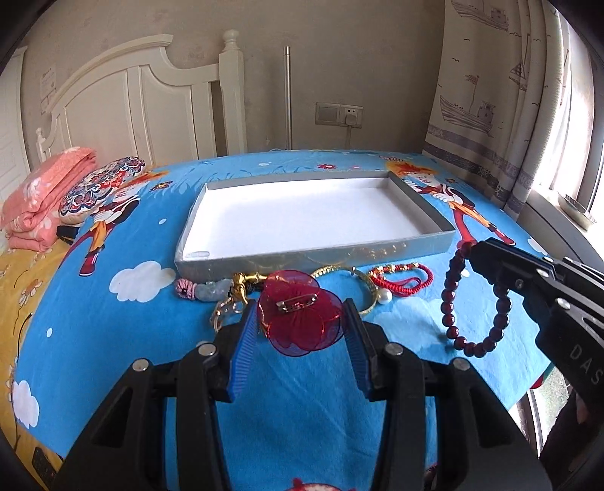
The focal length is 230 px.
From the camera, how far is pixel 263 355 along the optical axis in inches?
5.97

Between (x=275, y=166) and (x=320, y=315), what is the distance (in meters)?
0.384

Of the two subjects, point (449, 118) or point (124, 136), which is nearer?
point (449, 118)

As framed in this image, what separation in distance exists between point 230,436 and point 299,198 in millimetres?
285

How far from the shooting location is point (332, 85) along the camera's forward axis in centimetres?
67.6

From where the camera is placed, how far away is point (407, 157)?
54.3 cm

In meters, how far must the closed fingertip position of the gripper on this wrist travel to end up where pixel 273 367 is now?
0.053

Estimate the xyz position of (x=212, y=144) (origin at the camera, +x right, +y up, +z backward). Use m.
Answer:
(-0.338, 0.395, -0.780)

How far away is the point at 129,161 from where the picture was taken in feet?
1.947

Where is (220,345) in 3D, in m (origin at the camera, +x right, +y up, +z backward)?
(-0.031, -0.037, -0.081)

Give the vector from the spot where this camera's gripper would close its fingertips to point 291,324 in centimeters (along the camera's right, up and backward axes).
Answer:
(-0.4, 0.0, 2.7)

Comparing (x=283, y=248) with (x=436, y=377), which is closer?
(x=436, y=377)

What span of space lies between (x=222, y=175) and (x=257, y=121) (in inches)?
19.45

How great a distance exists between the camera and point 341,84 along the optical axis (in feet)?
2.202

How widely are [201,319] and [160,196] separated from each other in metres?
0.277

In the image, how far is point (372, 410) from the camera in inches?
4.65

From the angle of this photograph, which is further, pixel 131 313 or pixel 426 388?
pixel 131 313

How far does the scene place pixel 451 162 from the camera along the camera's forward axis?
52.3cm

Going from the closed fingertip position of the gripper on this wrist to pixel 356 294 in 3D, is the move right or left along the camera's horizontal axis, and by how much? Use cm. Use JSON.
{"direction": "right", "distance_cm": 4.8}

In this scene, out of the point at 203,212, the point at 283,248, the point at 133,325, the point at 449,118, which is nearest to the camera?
the point at 133,325

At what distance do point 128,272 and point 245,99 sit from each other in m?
0.763

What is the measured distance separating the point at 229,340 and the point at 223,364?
1.3 cm

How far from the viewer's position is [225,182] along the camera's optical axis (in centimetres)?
30.9

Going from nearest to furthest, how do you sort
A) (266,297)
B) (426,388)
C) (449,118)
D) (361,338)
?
(426,388), (361,338), (266,297), (449,118)

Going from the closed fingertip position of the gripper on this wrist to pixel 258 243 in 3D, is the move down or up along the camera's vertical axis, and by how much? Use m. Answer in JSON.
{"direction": "up", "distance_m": 0.040}

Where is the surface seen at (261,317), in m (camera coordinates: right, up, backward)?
(-0.020, -0.034, -0.111)

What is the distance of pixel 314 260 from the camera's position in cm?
20.2
